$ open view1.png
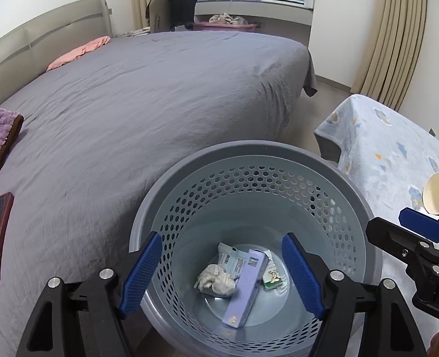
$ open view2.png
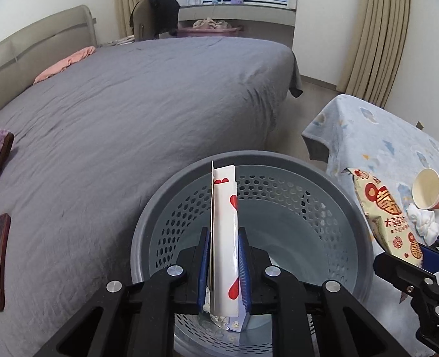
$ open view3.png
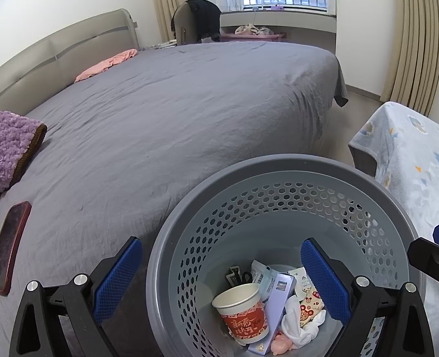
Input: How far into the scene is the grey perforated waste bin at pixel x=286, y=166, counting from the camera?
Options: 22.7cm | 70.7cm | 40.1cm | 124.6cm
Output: 22.7cm
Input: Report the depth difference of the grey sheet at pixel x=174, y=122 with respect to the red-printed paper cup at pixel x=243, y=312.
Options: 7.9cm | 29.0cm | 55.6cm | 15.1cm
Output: 7.9cm
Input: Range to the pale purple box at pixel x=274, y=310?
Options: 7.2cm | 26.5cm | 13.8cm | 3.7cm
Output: 26.5cm
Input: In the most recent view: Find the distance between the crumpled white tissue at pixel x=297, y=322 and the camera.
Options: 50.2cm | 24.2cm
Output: 24.2cm
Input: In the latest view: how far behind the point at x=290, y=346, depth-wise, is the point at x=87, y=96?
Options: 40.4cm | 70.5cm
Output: 40.4cm
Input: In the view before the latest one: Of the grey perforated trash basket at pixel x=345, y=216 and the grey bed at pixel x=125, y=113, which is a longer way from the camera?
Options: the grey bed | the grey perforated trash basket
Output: the grey bed
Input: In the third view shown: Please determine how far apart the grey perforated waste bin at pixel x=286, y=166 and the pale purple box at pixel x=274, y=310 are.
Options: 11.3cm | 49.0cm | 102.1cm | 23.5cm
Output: 23.5cm
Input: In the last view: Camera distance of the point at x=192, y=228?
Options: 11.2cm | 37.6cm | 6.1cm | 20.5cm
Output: 20.5cm
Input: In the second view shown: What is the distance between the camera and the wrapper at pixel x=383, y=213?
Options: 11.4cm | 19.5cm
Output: 11.4cm
